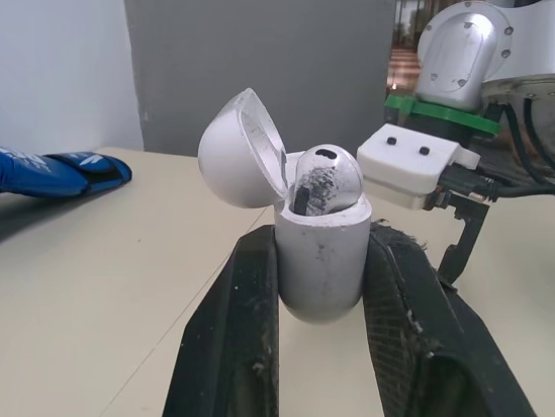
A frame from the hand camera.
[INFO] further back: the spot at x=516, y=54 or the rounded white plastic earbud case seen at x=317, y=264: The spot at x=516, y=54.
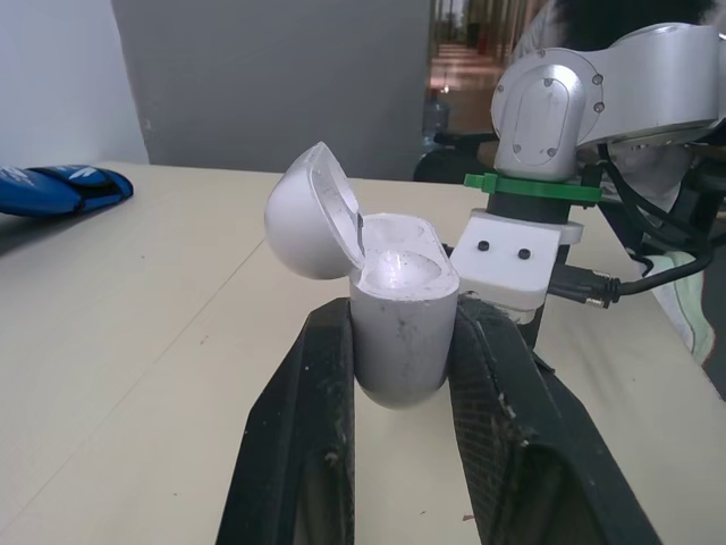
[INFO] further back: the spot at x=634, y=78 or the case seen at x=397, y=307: The spot at x=634, y=78.
